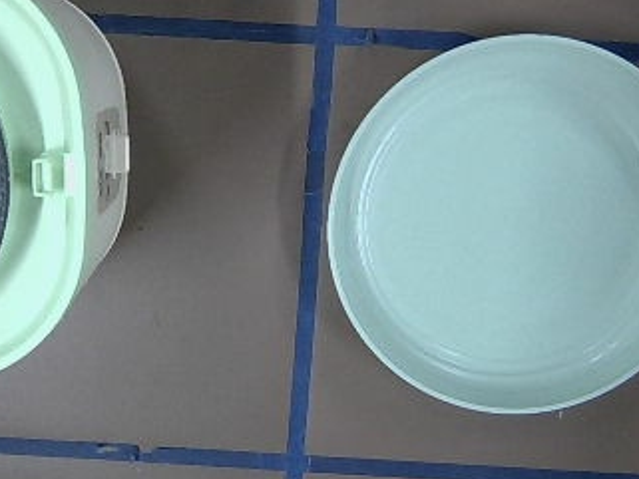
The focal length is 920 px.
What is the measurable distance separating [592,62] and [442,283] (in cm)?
13.8

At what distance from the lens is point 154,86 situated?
0.486 metres

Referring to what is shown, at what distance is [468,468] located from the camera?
0.536 m

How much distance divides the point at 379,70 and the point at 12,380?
0.267 metres

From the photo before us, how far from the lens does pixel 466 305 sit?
1.655ft

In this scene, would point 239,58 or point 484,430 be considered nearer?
point 239,58

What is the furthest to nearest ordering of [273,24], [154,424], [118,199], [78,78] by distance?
[154,424] → [273,24] → [118,199] → [78,78]

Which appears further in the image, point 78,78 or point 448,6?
point 448,6

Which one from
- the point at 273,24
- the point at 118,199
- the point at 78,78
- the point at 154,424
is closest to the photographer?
the point at 78,78

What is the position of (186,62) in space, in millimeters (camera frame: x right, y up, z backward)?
(-71, 95, -484)

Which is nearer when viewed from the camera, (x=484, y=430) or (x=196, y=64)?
(x=196, y=64)

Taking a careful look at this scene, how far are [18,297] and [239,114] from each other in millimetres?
198

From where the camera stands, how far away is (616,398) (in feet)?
1.739

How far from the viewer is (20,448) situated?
1.722 ft

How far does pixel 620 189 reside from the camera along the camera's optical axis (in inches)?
19.49

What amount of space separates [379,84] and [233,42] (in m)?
0.081

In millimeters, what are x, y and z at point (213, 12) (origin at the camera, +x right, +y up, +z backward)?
(-56, 120, -479)

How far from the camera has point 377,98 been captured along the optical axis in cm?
49.2

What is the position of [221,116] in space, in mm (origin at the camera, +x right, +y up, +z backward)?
(-53, 66, -491)

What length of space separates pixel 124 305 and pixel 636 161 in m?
0.286

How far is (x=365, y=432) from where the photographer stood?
0.530m

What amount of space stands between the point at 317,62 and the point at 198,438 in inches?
8.74

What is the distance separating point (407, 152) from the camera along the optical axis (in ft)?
1.585
